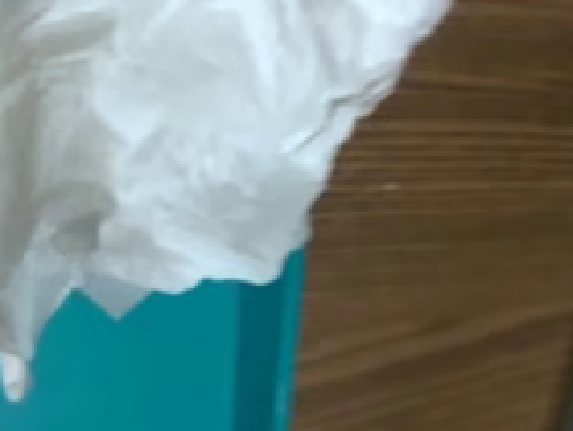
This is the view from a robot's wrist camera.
The camera sees pixel 328,408 at a depth of 33 centimetres.
Pixel 397,154 has a depth from the camera of 30 centimetres.
Between pixel 542,122 and pixel 268,207, the object deeper in the scene is pixel 542,122.
By my estimate, pixel 175,400 is 29 centimetres from the camera.
